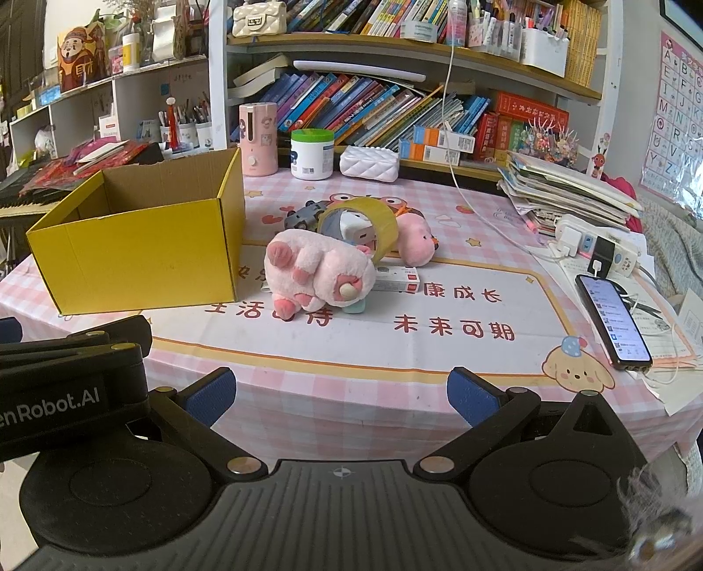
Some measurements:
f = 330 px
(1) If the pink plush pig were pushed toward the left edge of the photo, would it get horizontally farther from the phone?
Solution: yes
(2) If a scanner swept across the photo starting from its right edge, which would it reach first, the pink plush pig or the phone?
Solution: the phone
